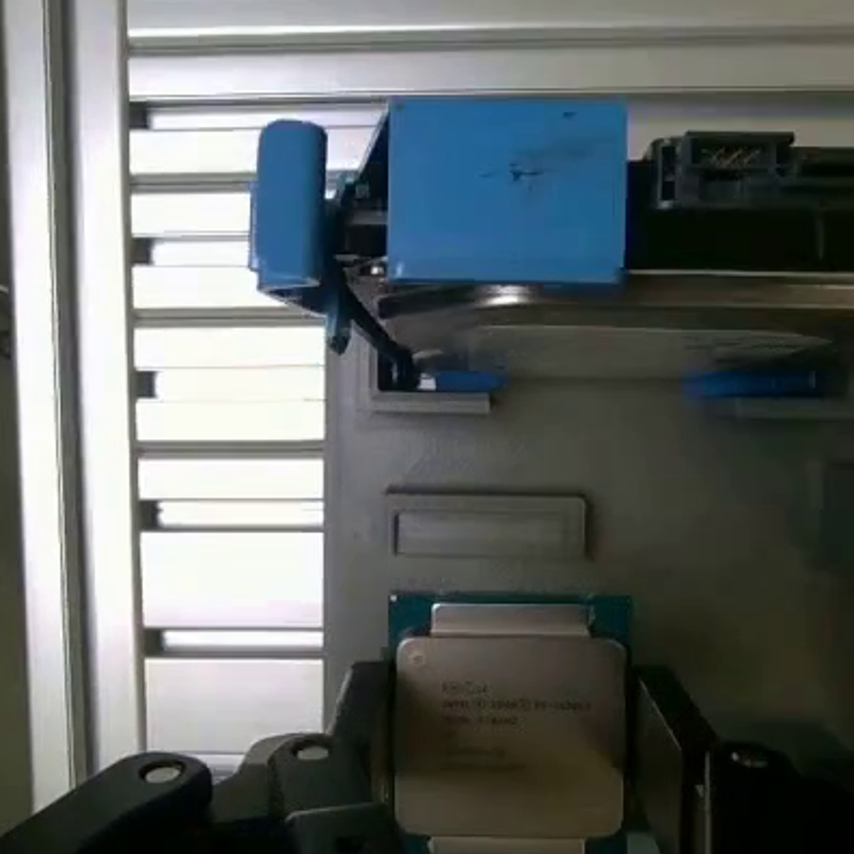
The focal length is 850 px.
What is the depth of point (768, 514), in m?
0.24
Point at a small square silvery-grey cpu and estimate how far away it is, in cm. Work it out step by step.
Pixel: (510, 725)
Opposite edges: (508, 637), (508, 837)
Size in pixels = 837 - 637 = 200 px
Actual size ~ 3.3 cm
Depth = focal length * actual size / size in pixels = 850 * 3.3 / 200 = 14.0 cm
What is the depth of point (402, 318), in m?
0.12
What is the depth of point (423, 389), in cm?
24.1
